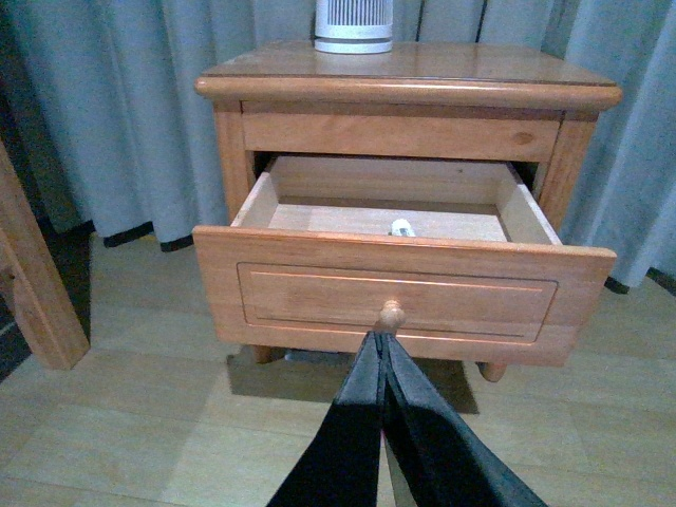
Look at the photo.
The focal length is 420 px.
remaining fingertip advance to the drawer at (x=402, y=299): 249mm
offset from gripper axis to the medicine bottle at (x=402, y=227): Right: 74mm / down: 162mm
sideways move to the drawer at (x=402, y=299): Right: 53mm
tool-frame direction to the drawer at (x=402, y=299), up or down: Down
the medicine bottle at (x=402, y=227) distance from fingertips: 442mm
